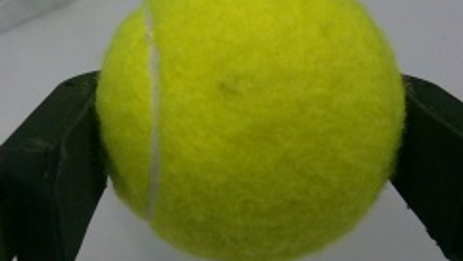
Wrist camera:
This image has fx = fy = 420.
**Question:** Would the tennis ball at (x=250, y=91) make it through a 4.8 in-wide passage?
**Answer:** yes

